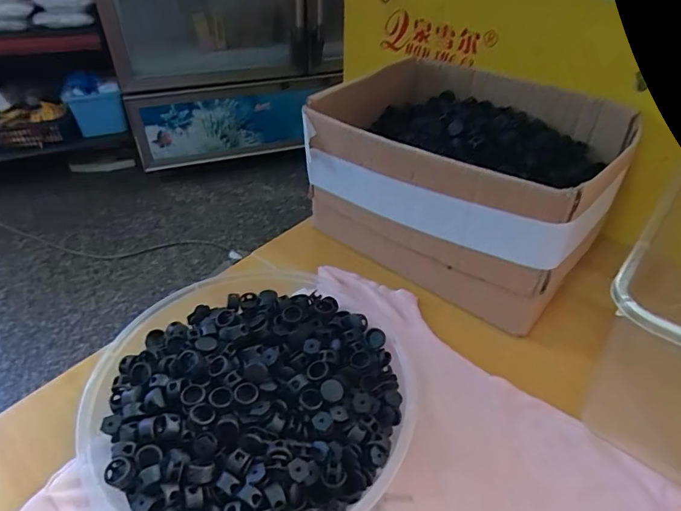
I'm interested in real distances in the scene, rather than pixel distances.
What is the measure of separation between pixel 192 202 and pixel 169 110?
0.296 m

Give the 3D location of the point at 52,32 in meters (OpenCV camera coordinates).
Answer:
(-0.850, -0.658, 1.334)

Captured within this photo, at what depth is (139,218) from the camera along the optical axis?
142.4cm

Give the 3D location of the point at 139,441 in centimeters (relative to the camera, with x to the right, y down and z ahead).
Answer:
(-13.6, 12.6, 30.6)

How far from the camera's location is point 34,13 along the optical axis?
4.187 feet

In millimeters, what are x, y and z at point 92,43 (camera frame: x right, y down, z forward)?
(-755, -644, 1376)

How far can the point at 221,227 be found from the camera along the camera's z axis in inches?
55.25

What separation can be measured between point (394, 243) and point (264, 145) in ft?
4.015

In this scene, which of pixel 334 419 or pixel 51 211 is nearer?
pixel 334 419

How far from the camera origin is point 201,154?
151.9cm

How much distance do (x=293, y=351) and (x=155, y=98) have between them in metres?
1.217

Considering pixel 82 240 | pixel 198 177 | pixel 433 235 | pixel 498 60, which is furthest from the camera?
pixel 198 177

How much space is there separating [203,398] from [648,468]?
1.038 feet

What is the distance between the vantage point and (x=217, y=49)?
147.9 cm

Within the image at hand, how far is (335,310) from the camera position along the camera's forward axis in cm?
40.3

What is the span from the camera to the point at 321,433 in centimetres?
30.9

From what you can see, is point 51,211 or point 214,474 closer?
point 214,474

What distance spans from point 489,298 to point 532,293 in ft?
0.132

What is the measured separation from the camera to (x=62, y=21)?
131.5 cm

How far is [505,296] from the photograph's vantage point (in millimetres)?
396

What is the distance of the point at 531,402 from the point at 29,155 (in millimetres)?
1641

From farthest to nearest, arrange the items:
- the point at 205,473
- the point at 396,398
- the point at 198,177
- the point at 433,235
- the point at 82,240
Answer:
the point at 198,177, the point at 82,240, the point at 433,235, the point at 396,398, the point at 205,473

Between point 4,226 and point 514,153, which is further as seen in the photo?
point 4,226
